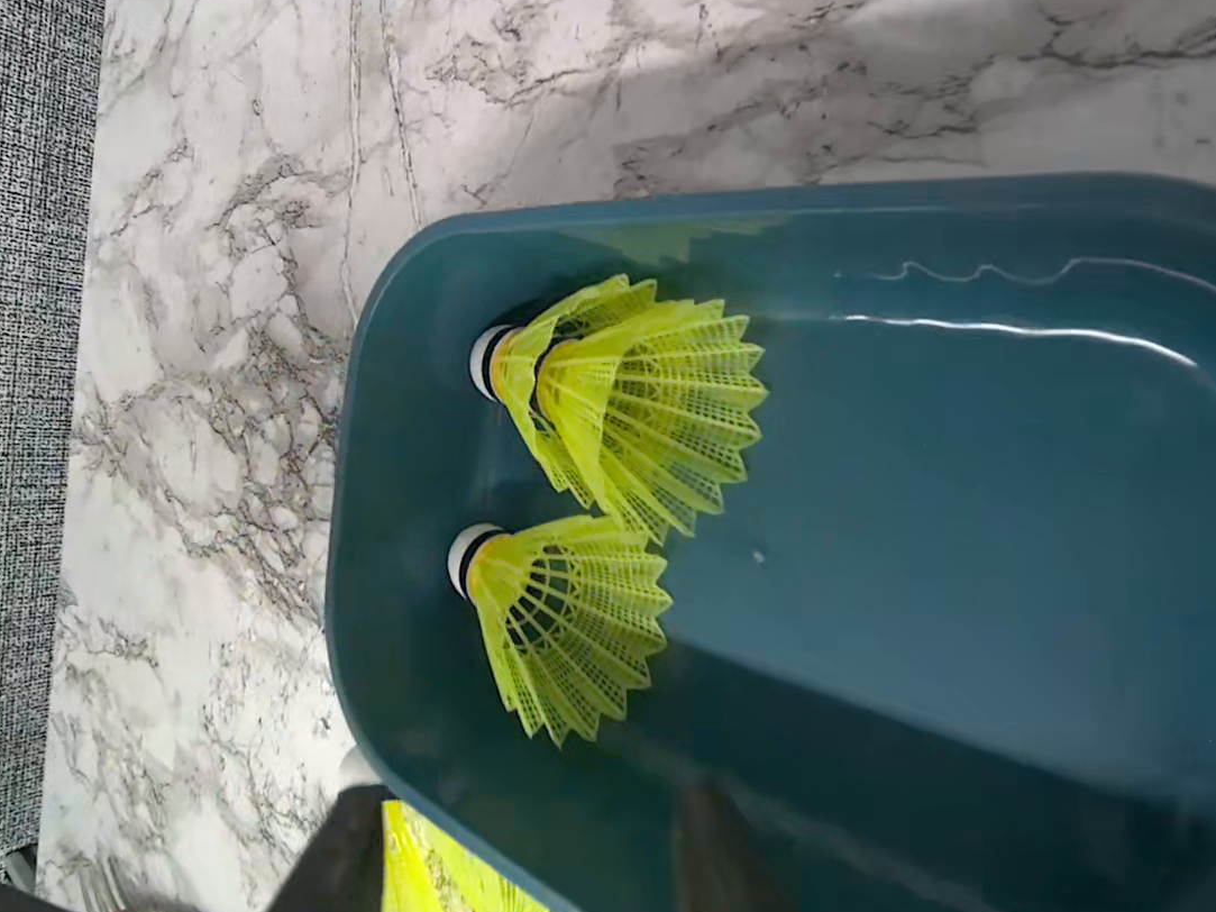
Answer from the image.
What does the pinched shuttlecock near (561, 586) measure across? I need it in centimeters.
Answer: Looks like 5.9 cm.
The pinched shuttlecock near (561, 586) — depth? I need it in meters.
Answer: About 0.256 m from the camera.
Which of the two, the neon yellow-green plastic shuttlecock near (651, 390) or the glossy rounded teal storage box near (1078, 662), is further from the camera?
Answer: My answer is the neon yellow-green plastic shuttlecock.
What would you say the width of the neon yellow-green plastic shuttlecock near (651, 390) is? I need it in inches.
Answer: About 2.4 in, judging by the image.
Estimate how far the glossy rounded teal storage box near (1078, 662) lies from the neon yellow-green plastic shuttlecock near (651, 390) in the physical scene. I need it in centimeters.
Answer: About 11.9 cm apart.
